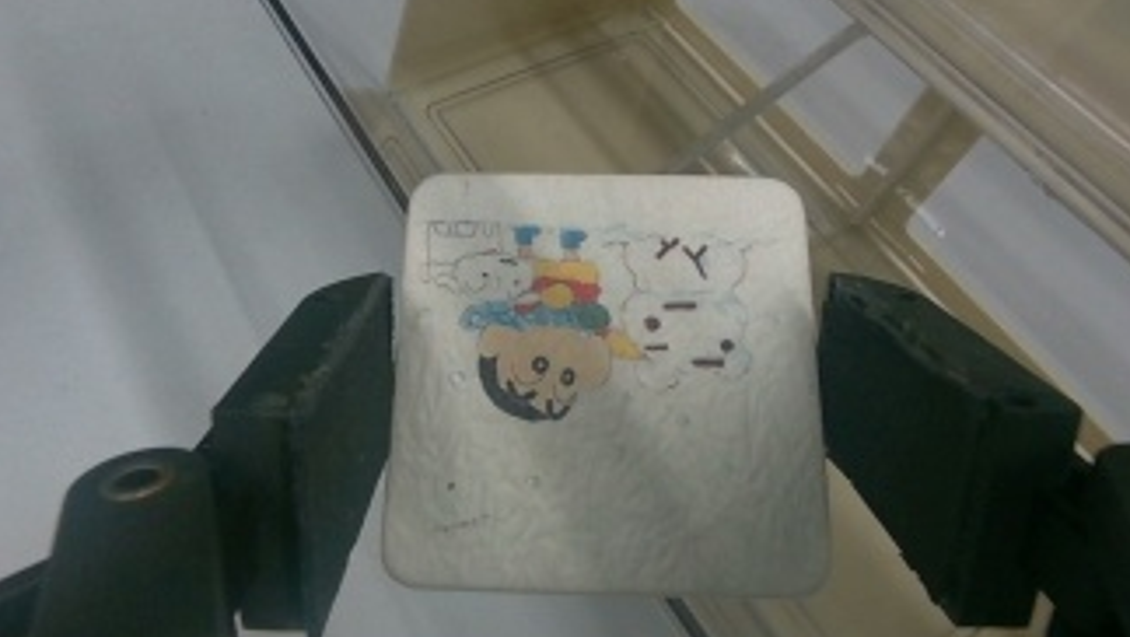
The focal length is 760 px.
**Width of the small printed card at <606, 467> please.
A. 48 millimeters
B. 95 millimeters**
A.

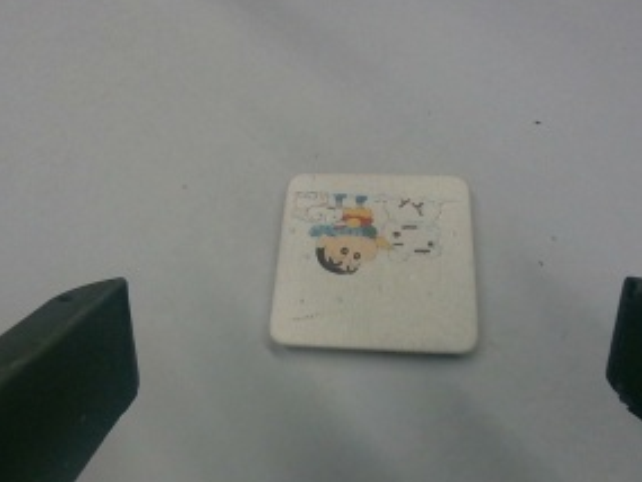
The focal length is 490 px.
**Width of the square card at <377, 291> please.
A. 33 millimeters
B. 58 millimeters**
B.

